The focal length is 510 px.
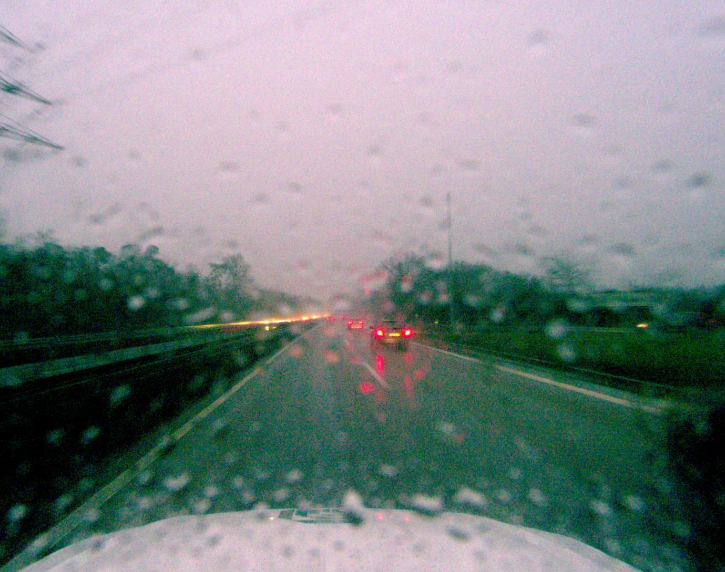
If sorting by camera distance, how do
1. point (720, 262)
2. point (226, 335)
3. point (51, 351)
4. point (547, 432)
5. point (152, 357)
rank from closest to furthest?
point (51, 351) → point (547, 432) → point (152, 357) → point (720, 262) → point (226, 335)

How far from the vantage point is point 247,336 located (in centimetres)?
2386

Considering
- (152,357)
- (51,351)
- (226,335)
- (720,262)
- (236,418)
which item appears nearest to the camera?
(51,351)

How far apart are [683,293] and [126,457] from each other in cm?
1398

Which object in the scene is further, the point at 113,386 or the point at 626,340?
the point at 626,340

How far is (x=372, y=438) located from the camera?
6.24 m

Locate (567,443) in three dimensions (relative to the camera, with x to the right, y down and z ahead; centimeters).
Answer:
(241, 187, 627)

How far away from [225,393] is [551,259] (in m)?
9.66

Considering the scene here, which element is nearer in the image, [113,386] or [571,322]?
[113,386]

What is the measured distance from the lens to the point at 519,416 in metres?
7.84

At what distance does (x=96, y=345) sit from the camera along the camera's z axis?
7.46 m

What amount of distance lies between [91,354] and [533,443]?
6.51 metres

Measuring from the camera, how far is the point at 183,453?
18.3ft

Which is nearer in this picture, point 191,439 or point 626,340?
point 191,439

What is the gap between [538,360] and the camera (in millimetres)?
14567

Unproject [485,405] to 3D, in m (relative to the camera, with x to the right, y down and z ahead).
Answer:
(2.08, 2.05, 8.94)

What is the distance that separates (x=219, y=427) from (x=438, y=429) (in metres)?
3.03

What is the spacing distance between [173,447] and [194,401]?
11.7 feet

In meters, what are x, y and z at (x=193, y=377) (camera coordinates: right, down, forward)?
(-4.44, 2.34, 12.79)

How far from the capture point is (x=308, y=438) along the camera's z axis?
6.33 meters

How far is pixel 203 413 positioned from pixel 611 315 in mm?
11243

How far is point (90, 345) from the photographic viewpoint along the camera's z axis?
7154 mm

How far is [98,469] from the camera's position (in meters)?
4.93
